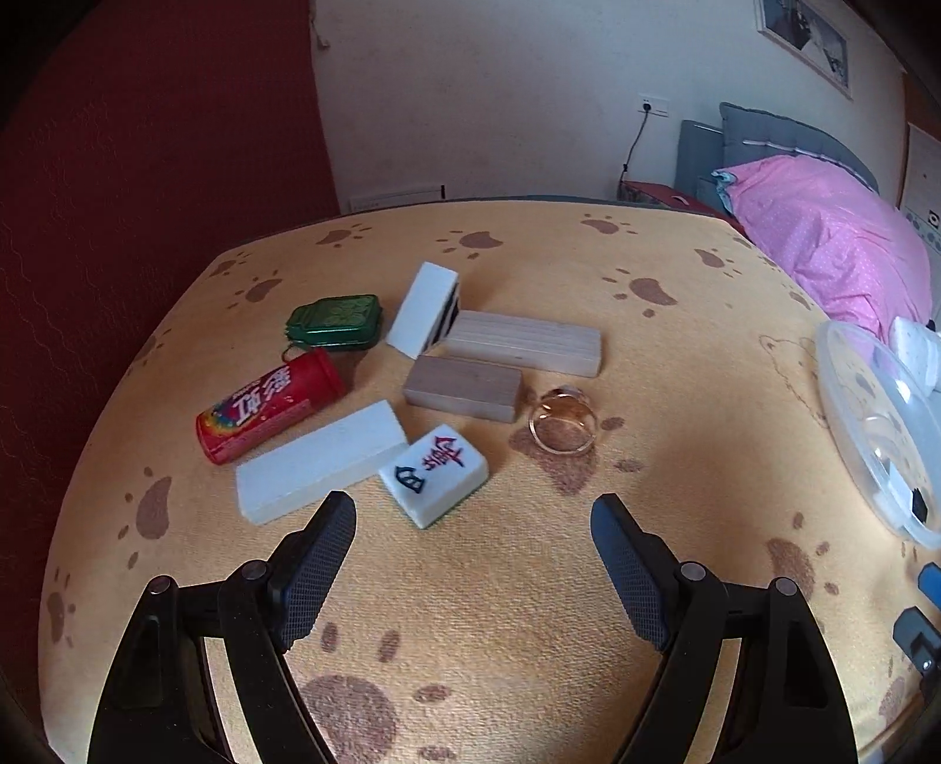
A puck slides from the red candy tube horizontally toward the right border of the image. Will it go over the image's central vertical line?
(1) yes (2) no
1
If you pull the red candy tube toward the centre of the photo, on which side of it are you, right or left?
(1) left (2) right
2
